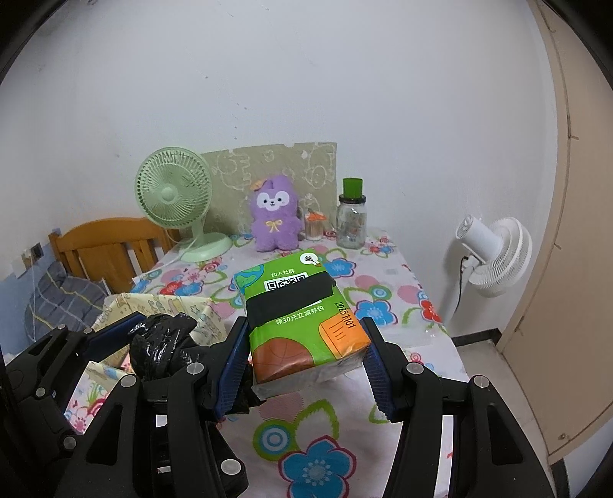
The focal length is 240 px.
hey which is further back, the flower-clothed table at (387, 284) or the wooden chair at (104, 245)
[A] the flower-clothed table [B] the wooden chair
[B] the wooden chair
Check whether pixel (459, 358) lies at a greater depth than the white wall at (345, 77).
[A] No [B] Yes
[A] No
I need the actual distance from the white wall at (345, 77) to the flower-clothed table at (387, 284), not the on-screen one.
[A] 124.4 cm [B] 59.0 cm
[B] 59.0 cm
Looking at this photo, what's the depth of pixel (404, 279)?
[A] 26.3 cm [B] 50.0 cm [C] 13.8 cm [D] 95.0 cm
[B] 50.0 cm
